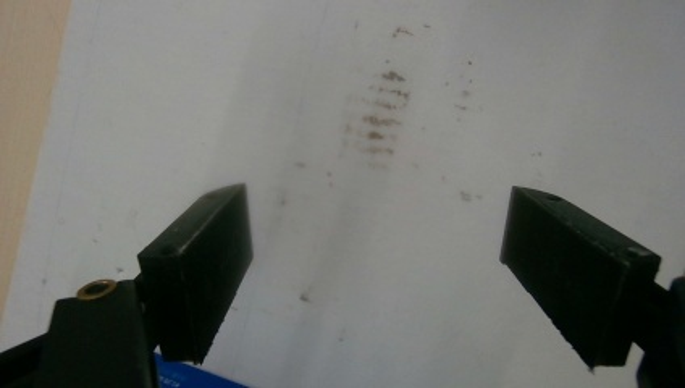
Along the camera's optical axis, how much farther is the spot at x=125, y=162 than the spot at x=563, y=254? Roughly is fine. Say it as you would aloud. Answer: Twenty centimetres.
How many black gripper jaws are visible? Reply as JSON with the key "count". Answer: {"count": 2}
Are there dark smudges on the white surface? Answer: Yes, there are.
I need to know: is the spot at x=252, y=120 over 15 centimetres from the camera? Yes or no? Answer: Yes.
How do the spot at x=220, y=207 and the white sheet near x=420, y=267 compare, which is closer to the camera? Answer: The spot at x=220, y=207.
Give the depth of the spot at x=130, y=202 relative to the camera. Roughly is fine. Say it as you would aloud. Answer: Twenty-eight centimetres.
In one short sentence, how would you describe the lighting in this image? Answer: The lighting is rather dim, with soft shadows on the white surface.
